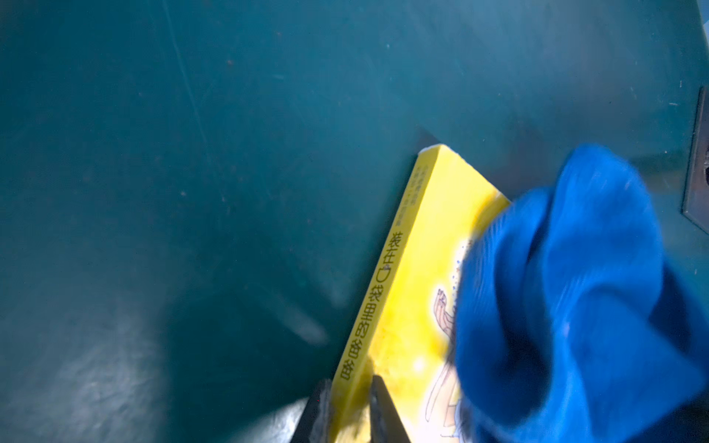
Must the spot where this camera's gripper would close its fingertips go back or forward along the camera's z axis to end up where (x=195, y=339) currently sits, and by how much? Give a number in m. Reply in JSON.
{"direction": "back", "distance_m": 0.018}

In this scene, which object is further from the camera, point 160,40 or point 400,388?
point 400,388

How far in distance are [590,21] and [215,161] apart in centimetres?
24.4

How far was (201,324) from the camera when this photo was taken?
0.078 meters

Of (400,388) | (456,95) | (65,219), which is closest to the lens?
(65,219)

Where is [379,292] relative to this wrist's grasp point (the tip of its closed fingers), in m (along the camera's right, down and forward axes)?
(0.010, -0.028, -0.002)

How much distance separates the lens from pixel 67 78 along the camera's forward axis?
0.204ft

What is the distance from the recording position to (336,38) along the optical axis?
9.2 centimetres

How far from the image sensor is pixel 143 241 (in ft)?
0.232

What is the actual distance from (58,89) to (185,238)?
0.144 ft

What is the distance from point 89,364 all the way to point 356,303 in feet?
0.266

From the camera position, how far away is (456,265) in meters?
0.102

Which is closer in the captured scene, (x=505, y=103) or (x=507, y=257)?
(x=507, y=257)

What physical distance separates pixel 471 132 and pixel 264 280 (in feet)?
0.382

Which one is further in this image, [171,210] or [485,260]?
[485,260]

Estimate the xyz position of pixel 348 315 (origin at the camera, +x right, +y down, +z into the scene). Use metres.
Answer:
(-0.001, 0.033, 0.100)

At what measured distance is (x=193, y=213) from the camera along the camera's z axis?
0.076 m

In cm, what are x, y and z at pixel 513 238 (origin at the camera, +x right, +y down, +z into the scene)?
(6.7, 0.4, 10.3)

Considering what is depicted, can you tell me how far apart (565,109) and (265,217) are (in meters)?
0.195

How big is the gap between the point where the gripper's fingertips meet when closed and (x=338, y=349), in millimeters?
8

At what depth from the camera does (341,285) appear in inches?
3.87

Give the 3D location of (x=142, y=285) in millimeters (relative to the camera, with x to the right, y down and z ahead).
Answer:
(-60, 15, 71)

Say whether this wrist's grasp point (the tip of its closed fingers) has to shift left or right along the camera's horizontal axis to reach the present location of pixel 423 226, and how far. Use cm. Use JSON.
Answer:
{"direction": "right", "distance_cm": 2.7}

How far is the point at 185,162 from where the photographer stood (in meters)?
0.074

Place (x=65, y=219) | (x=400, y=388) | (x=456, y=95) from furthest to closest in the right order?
(x=456, y=95) → (x=400, y=388) → (x=65, y=219)

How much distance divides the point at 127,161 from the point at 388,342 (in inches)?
3.75

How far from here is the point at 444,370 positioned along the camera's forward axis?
9.9cm
